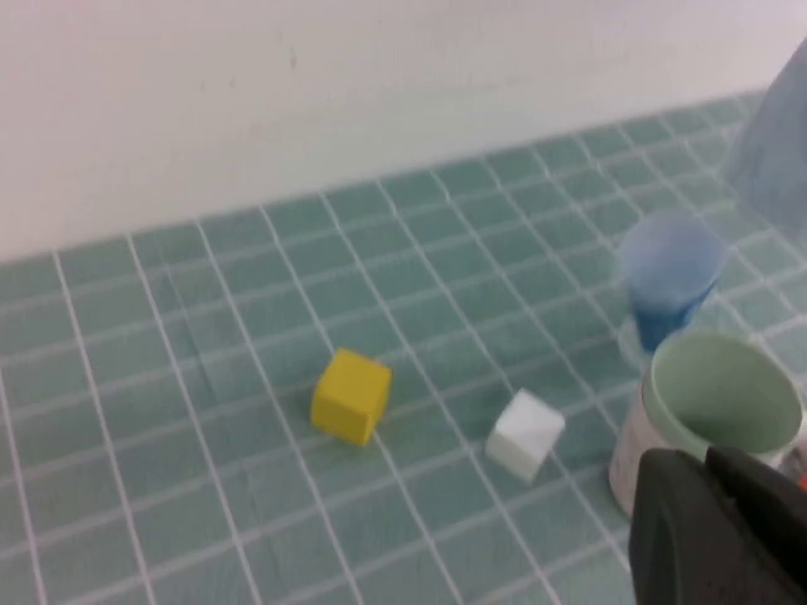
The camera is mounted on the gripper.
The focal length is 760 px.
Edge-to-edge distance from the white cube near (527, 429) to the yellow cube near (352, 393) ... 6.4 centimetres
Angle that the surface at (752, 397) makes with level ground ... 84°
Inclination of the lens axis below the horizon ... 48°
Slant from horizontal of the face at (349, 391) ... 2°
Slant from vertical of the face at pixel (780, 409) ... 7°
